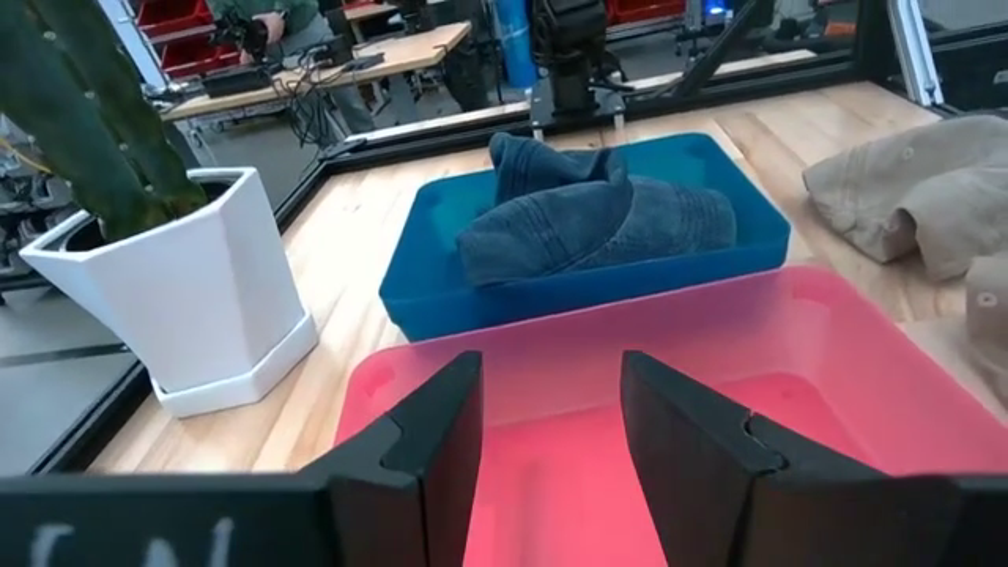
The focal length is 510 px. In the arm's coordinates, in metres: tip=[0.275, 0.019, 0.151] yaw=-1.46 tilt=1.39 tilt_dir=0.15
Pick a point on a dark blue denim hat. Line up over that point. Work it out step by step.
Dark blue denim hat: pixel (591, 221)
Going straight down, the gripper lands: below the image
Offset right in the image ≈ 0.030 m
Offset up in the image ≈ 0.214 m
Image right, in the arm's axes = (cos(yaw), sin(yaw)) = (cos(-1.46), sin(-1.46)) = (0.111, -0.994)
Image up, in the arm's axes = (-sin(yaw), cos(yaw)) = (0.994, 0.111)
Move = offset right * image right + offset up * image up = 0.030 * (0.111, -0.994) + 0.214 * (0.994, 0.111) = (0.216, -0.006) m
New position = tip + move = (0.275, 0.019) + (0.216, -0.006) = (0.491, 0.013) m
Distance to move = sqrt(0.216^2 + (-0.006)^2) = 0.216 m
Lined up before moving (within 0.02 m)? 0.216 >= 0.02, so no
